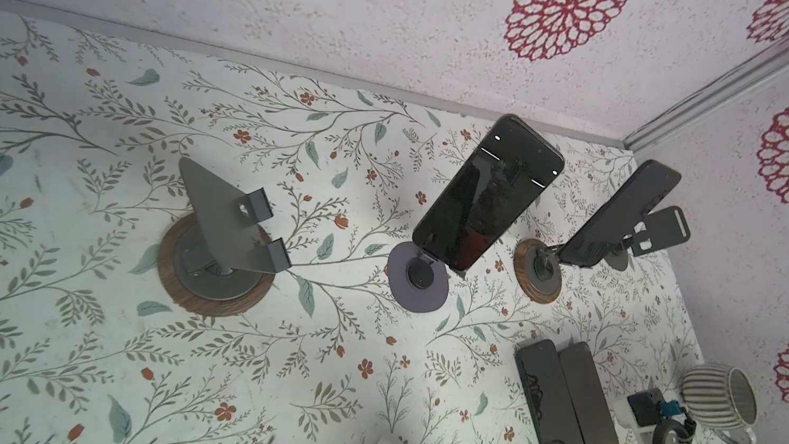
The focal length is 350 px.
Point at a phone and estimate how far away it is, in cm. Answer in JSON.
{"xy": [513, 165], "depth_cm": 30.6}
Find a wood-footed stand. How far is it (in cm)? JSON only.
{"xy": [203, 306], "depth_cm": 30.3}
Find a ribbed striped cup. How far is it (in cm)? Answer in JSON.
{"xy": [718, 394], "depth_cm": 57.6}
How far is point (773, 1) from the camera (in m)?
0.530
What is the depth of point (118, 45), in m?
0.332
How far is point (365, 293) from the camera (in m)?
0.385
